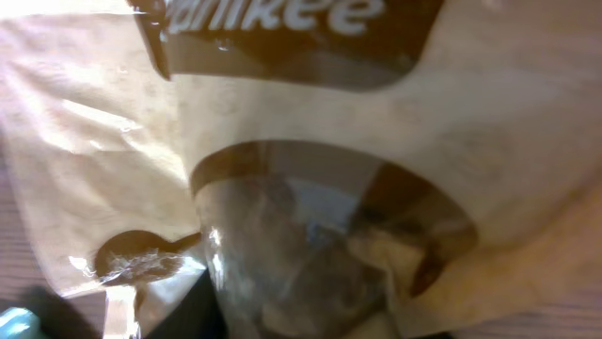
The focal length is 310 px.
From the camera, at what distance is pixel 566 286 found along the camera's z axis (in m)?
0.091

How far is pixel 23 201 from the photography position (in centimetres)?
11.0

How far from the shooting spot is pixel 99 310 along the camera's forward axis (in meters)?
0.128

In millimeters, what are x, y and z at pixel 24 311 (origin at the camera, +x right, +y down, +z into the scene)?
(-116, 60, 128)

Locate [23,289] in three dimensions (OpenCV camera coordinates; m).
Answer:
(-0.118, 0.052, 0.130)

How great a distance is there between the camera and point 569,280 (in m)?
0.090

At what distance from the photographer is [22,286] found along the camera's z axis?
13.0 centimetres

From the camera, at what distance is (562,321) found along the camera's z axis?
95 mm

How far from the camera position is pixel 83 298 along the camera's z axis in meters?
0.127

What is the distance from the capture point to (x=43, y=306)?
0.437 ft

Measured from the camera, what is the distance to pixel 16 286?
130 mm

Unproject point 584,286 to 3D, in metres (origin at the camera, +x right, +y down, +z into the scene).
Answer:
(0.085, 0.035, 0.090)
